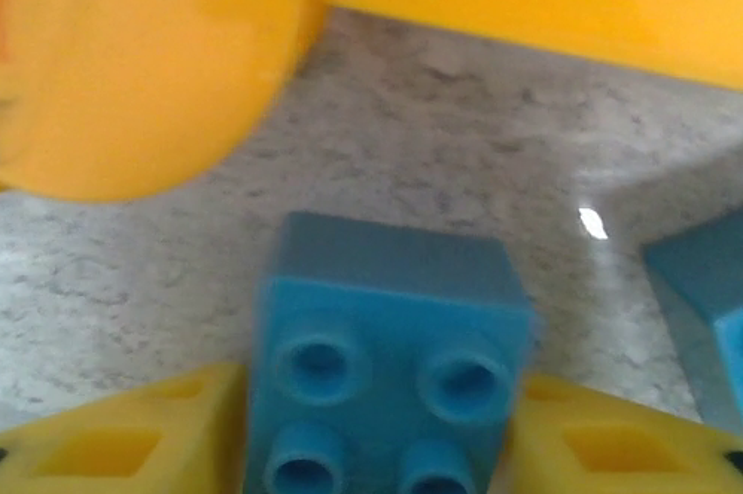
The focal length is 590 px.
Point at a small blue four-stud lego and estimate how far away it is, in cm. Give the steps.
Position in the image: (395, 337)
Edges: (254, 369), (513, 397)
Apparent size = sqrt((513 - 254)**2 + (397 - 369)**2) = 261 px
True size ~ 3.1 cm
Depth = focal length * true size / apparent size = 590 * 3.1 / 261 = 7.0 cm
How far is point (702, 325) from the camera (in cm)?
7.0
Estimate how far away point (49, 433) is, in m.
0.067
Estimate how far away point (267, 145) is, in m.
0.080
